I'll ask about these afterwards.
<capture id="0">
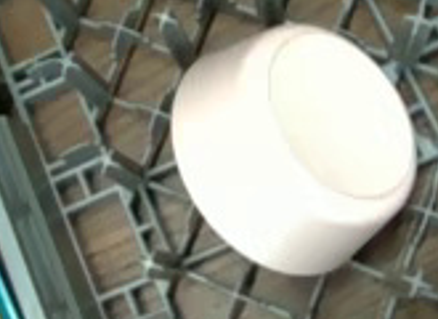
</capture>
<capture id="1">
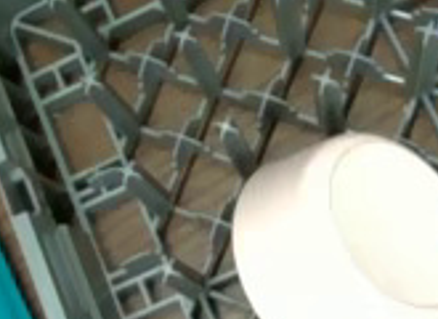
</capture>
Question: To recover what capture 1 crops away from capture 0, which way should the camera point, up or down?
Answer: down

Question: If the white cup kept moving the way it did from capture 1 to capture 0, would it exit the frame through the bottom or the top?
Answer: the top

